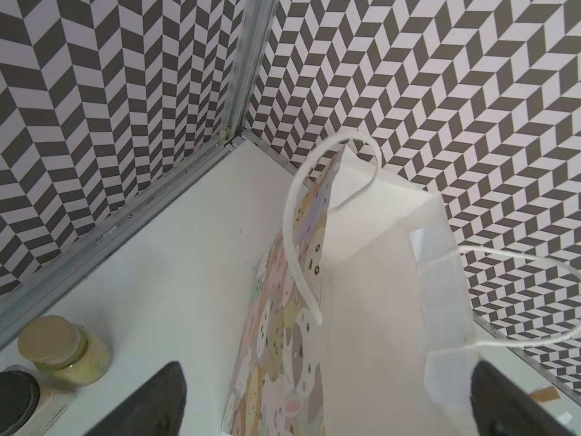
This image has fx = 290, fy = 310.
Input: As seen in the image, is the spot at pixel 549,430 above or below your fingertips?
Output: Below.
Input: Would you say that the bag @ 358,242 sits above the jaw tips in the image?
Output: Yes.
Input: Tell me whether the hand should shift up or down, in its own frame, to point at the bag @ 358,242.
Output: Down.
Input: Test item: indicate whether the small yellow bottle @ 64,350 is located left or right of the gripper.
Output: Left.
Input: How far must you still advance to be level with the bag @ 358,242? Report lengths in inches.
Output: 9.8 inches.
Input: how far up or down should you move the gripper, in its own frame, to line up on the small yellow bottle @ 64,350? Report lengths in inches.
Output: Down 3.8 inches.
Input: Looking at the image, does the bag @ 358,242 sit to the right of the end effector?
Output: Yes.
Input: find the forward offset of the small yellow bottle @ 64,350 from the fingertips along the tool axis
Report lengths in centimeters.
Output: 8.5 centimeters.
